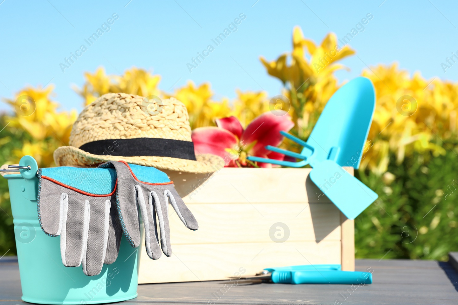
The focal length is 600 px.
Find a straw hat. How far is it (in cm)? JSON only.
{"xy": [136, 135], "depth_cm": 91.1}
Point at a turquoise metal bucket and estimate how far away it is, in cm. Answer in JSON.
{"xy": [50, 263], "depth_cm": 81.4}
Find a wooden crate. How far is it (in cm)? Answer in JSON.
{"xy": [251, 225], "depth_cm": 102.1}
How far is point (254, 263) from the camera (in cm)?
102.4
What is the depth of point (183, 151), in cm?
95.1
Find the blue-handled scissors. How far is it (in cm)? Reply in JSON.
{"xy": [312, 275], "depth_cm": 97.2}
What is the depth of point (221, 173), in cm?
101.0
